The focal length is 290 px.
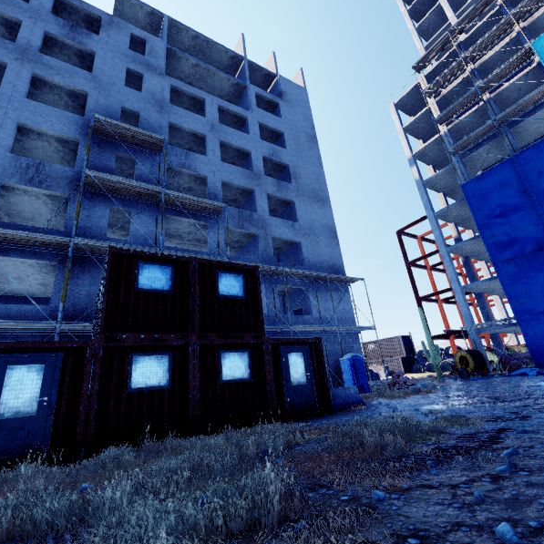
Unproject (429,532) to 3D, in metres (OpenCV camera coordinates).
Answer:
(1.24, 2.05, 2.37)

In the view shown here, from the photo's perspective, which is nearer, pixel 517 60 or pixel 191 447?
pixel 191 447

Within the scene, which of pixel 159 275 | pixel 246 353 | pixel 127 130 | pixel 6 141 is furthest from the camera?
pixel 127 130

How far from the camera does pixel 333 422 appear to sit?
8369mm

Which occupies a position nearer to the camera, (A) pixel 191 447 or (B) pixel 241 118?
(A) pixel 191 447

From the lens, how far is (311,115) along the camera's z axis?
3219 centimetres

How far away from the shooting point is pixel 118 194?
16868mm

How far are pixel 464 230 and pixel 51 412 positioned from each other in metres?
40.8

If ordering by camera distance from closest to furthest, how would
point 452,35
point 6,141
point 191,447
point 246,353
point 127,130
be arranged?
point 191,447 → point 246,353 → point 6,141 → point 127,130 → point 452,35

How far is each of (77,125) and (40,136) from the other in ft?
7.46

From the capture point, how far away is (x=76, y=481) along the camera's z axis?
180 inches

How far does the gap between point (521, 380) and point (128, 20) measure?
3972 cm

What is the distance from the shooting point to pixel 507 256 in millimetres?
23159

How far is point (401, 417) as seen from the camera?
613 cm

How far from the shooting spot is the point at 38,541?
2775 millimetres

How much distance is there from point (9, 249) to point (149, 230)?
6526mm

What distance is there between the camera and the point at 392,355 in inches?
1503

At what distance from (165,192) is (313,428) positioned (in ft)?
49.5

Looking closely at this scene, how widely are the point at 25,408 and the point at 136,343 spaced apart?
248cm

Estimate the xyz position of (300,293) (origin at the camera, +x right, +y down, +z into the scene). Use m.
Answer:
(2.30, 1.76, 24.16)

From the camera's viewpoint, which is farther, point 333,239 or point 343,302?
point 333,239

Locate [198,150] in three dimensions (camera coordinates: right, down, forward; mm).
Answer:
(-6378, -10468, 24738)

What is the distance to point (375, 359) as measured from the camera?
3995 centimetres
